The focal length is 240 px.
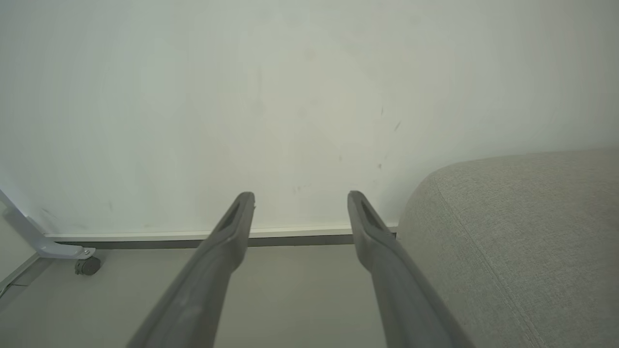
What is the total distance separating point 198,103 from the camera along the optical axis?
47.8 centimetres

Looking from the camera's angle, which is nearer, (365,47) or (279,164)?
(365,47)

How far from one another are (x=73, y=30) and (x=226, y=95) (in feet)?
1.026

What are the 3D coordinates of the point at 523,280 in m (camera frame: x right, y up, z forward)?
(0.198, -0.082, 0.209)

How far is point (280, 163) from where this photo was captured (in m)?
0.541

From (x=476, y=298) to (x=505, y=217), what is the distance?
0.322ft

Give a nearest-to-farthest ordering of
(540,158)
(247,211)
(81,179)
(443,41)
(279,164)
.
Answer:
(247,211) → (540,158) → (443,41) → (279,164) → (81,179)

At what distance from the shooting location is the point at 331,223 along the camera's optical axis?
2.079ft

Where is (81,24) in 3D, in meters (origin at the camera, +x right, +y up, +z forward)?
(-0.433, 0.315, 0.408)

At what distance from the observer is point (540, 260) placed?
8.33 inches

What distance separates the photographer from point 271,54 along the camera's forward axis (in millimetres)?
418

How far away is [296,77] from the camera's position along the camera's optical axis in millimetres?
436

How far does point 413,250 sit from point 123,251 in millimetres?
885

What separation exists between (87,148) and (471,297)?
0.820 metres

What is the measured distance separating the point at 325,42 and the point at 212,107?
0.256 meters

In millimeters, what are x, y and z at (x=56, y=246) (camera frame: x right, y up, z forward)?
(-788, -171, 680)

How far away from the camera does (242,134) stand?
509 millimetres

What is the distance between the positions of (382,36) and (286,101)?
7.98 inches

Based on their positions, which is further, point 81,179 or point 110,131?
point 81,179

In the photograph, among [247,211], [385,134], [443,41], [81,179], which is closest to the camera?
[247,211]

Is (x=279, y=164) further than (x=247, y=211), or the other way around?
(x=279, y=164)

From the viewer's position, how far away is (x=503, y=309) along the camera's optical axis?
20.9cm

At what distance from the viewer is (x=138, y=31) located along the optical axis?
1.346 feet
